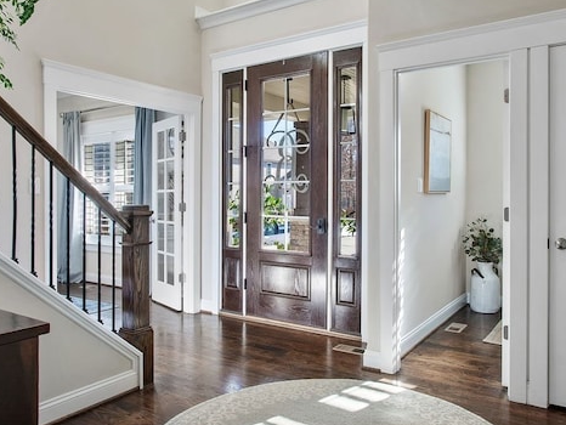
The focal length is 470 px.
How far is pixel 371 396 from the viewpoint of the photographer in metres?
2.75

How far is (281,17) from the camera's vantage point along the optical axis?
420 centimetres

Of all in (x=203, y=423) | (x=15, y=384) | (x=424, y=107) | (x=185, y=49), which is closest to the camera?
(x=15, y=384)

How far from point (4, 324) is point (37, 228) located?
2.82 meters

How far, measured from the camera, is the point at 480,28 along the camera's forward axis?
8.74 feet

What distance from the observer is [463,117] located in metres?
4.86

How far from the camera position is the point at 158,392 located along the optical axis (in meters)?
2.87

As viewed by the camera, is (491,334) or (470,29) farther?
(491,334)

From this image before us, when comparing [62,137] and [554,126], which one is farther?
[62,137]

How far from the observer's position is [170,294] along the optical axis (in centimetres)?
500

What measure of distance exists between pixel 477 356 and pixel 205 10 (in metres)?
4.05

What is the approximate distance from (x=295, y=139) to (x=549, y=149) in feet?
7.12

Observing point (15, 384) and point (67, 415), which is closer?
point (15, 384)

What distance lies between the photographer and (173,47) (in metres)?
4.48

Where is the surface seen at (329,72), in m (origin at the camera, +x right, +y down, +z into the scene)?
(0.40, -1.18, 3.93)

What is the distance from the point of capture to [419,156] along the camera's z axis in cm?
371

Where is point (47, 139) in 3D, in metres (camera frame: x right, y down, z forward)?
(-1.72, -0.54, 3.57)

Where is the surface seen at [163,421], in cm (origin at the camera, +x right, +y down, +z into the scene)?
(-61, 108, 251)

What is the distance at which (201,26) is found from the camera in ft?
15.5

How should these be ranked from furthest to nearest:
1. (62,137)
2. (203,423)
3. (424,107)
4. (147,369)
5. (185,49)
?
1. (62,137)
2. (185,49)
3. (424,107)
4. (147,369)
5. (203,423)

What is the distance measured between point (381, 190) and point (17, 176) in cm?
256

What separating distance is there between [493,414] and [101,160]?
5775 millimetres

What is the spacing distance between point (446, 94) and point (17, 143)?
11.7 feet
